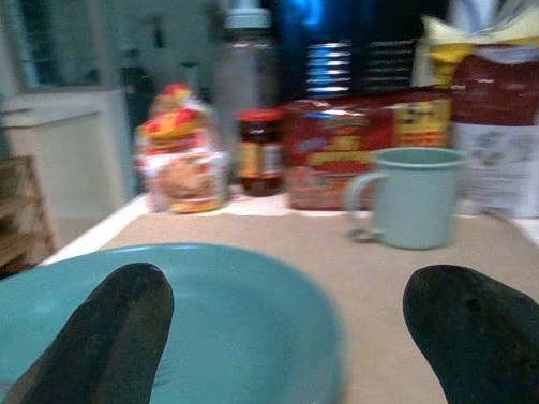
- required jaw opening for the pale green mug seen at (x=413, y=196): 10 cm
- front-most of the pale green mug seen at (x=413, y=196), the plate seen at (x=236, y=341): the plate
